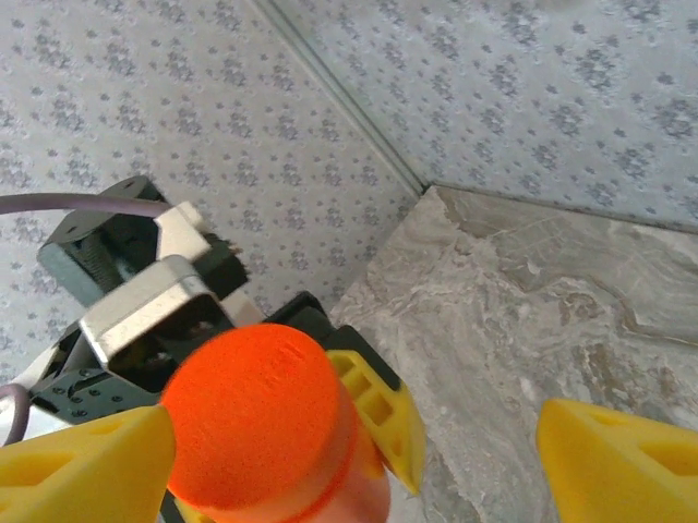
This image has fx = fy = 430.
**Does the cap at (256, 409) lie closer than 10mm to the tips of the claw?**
No

